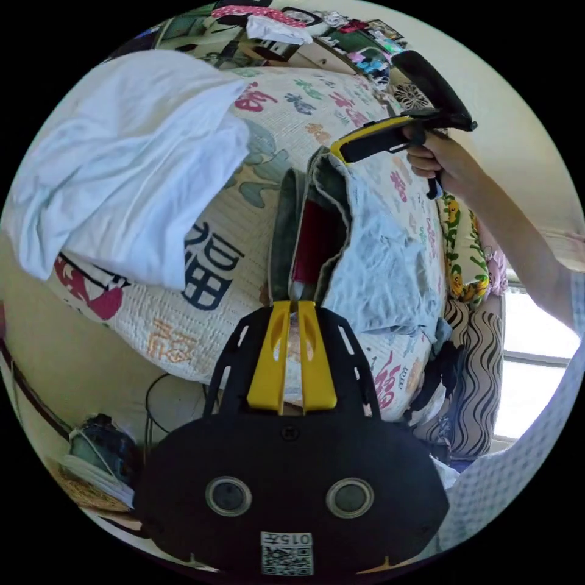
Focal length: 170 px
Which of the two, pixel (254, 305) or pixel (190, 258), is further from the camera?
pixel (254, 305)

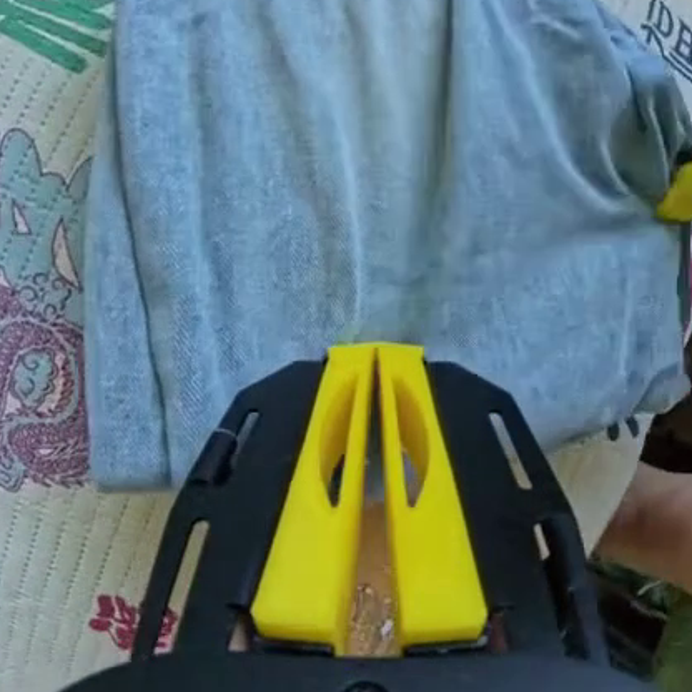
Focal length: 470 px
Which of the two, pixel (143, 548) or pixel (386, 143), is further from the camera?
pixel (143, 548)

